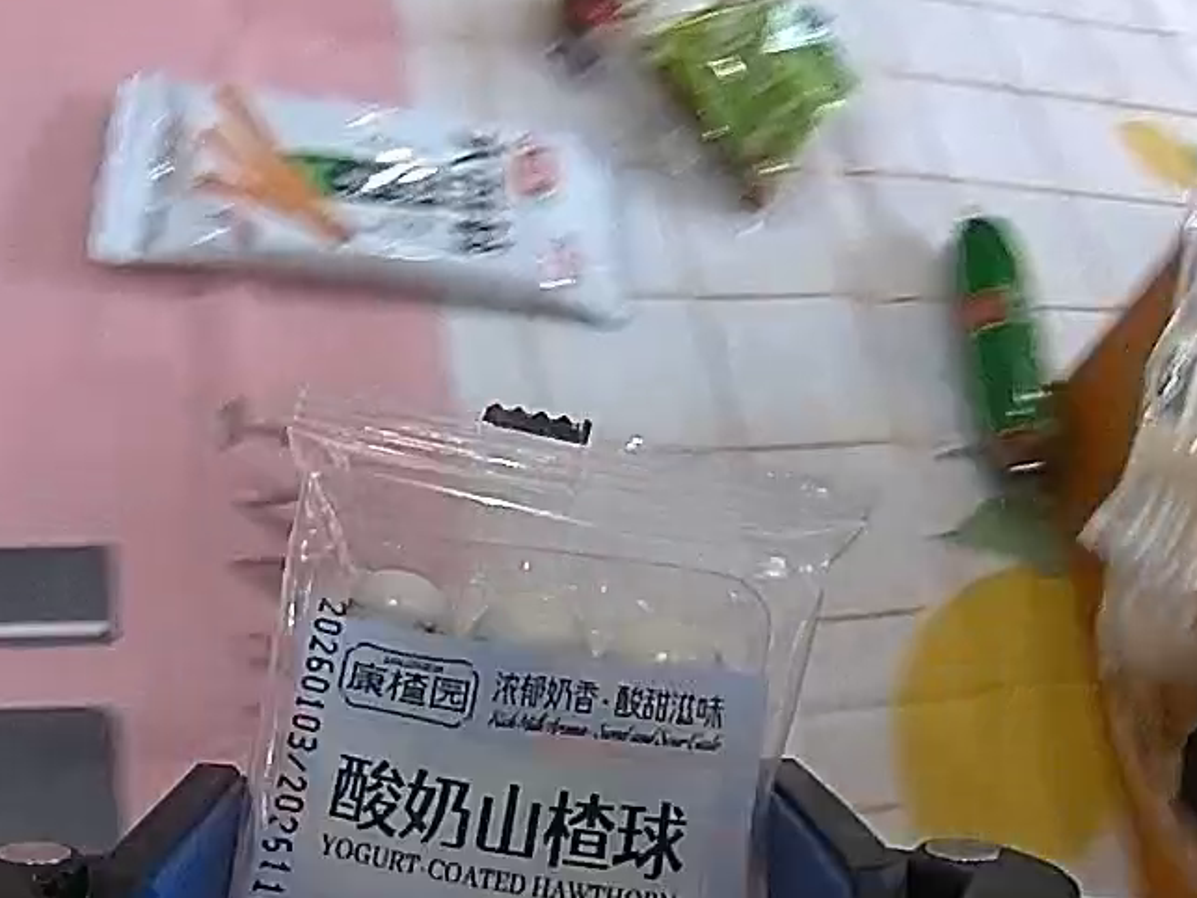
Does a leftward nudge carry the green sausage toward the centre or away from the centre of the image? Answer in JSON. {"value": "toward the centre"}
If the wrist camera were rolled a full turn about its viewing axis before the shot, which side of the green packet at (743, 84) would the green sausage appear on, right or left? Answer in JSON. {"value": "right"}
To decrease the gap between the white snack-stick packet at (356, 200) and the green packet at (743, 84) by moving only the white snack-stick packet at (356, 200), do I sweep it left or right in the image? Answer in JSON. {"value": "right"}
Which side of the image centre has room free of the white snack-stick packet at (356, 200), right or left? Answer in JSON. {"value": "right"}
